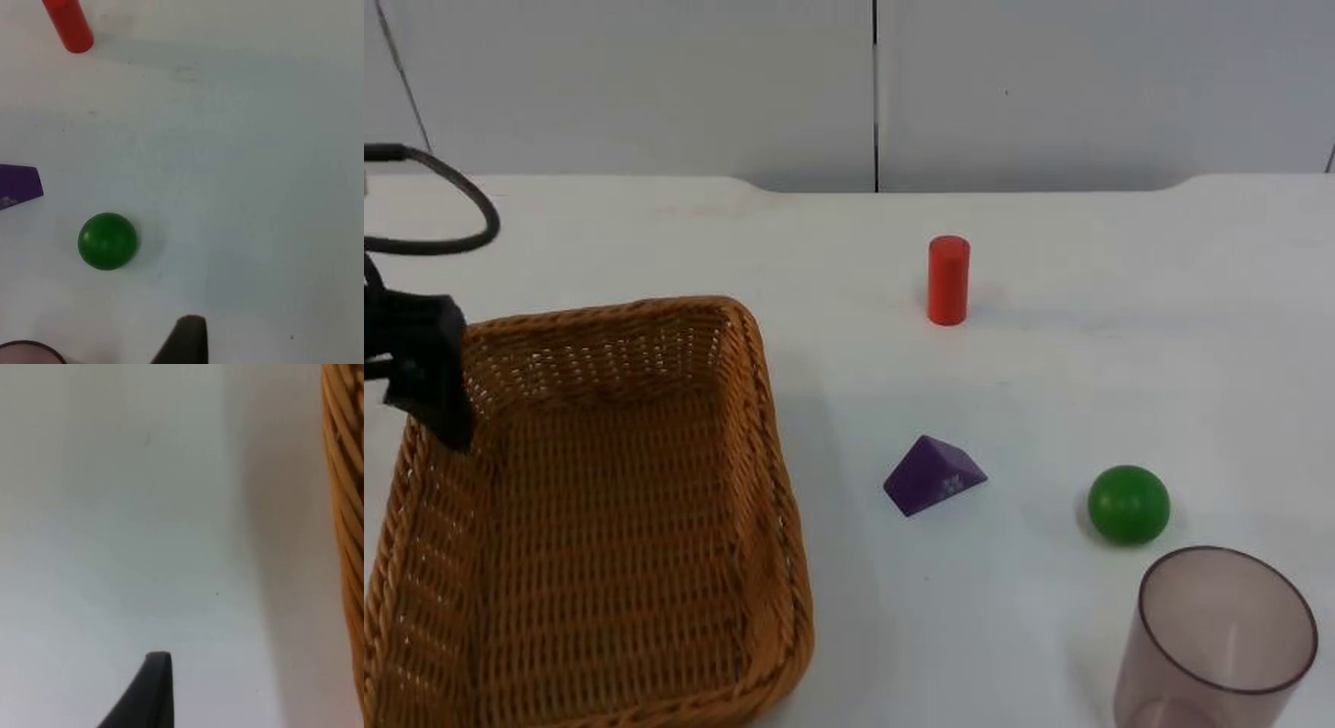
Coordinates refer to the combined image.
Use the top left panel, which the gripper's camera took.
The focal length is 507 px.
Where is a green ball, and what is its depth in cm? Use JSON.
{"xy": [107, 241], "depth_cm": 38.2}
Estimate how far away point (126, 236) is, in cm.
38.9
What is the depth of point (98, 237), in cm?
38.2
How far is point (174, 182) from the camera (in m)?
0.44
